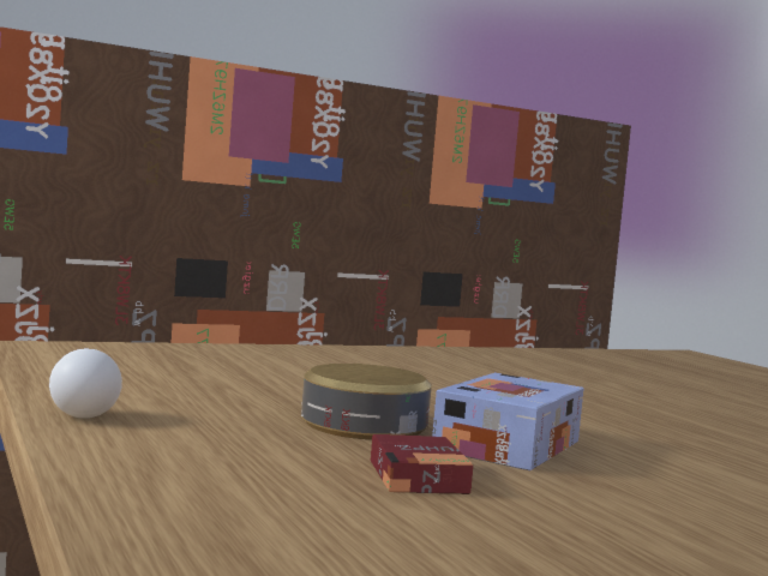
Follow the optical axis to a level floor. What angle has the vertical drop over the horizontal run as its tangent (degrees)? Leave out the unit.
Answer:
4
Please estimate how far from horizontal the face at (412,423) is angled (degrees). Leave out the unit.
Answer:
90
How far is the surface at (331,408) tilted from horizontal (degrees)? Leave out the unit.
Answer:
90
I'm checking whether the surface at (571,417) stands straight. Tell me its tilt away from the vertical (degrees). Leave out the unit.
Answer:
0
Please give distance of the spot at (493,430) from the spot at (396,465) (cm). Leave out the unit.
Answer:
9.5
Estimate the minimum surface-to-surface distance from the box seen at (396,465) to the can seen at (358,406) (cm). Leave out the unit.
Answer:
4.7
